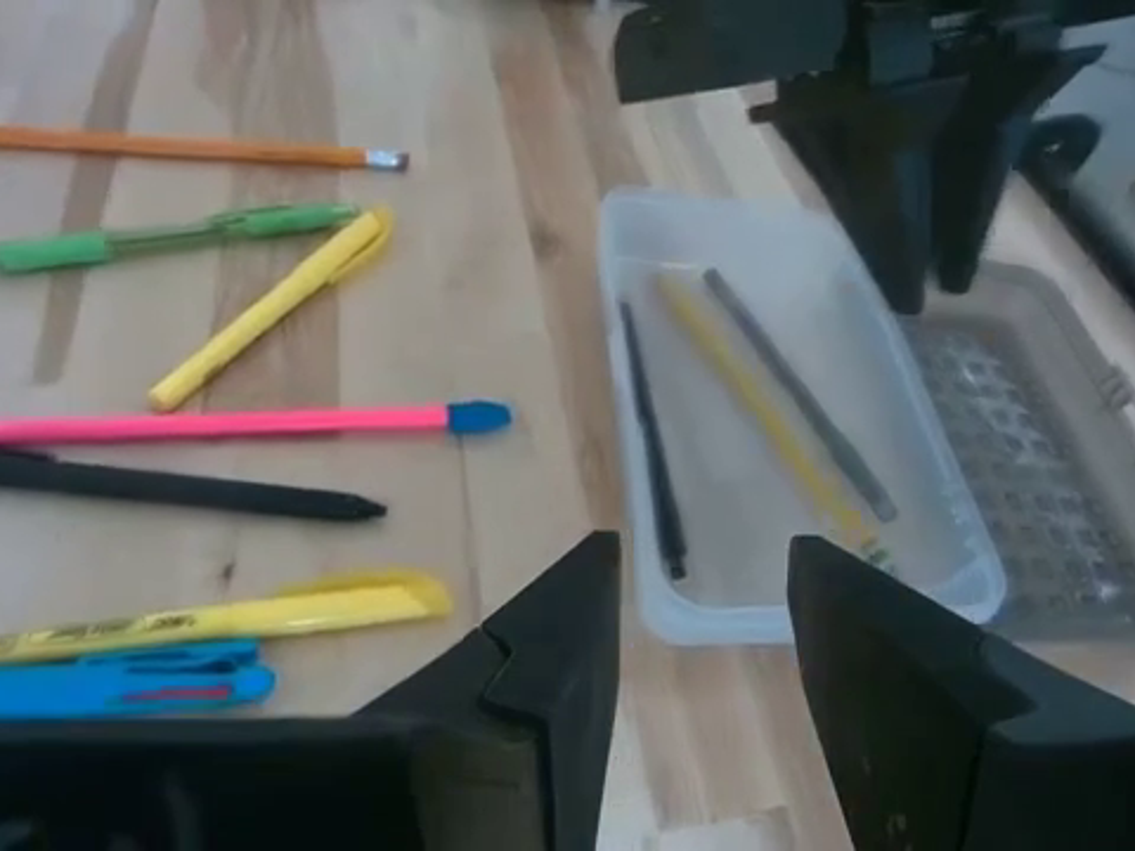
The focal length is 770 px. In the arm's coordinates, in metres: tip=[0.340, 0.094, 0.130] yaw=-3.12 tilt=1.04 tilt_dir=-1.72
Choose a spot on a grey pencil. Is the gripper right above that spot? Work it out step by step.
Grey pencil: at (798, 395)
Where the gripper would land: (528, 795)
Gap right in the image: about 0.107 m
Gap up in the image: about 0.174 m
Image right, in the arm's axes = (cos(yaw), sin(yaw)) = (cos(-3.12), sin(-3.12)) = (-1.000, -0.022)
Image up, in the arm's axes = (-sin(yaw), cos(yaw)) = (0.022, -1.000)
Move = gap right * image right + gap up * image up = 0.107 * (-1.000, -0.022) + 0.174 * (0.022, -1.000) = (-0.103, -0.176) m
Target = tip + move = (0.340, 0.094) + (-0.103, -0.176) = (0.237, -0.082) m
Distance to move = sqrt((-0.103)^2 + (-0.176)^2) = 0.204 m
Lined up (within 0.02 m)? 0.204 >= 0.02, so no
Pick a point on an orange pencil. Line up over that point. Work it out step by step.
Orange pencil: at (164, 145)
Where the gripper would land: (528, 795)
Gap right in the image: about -0.188 m
Gap up in the image: about 0.256 m
Image right, in the arm's axes = (cos(yaw), sin(yaw)) = (cos(-3.12), sin(-3.12)) = (-1.000, -0.022)
Image up, in the arm's axes = (-sin(yaw), cos(yaw)) = (0.022, -1.000)
Move = gap right * image right + gap up * image up = -0.188 * (-1.000, -0.022) + 0.256 * (0.022, -1.000) = (0.194, -0.252) m
Target = tip + move = (0.340, 0.094) + (0.194, -0.252) = (0.534, -0.158) m
Distance to move = sqrt(0.194^2 + (-0.252)^2) = 0.318 m
Lined up before the move (within 0.02 m)? 0.318 >= 0.02, so no
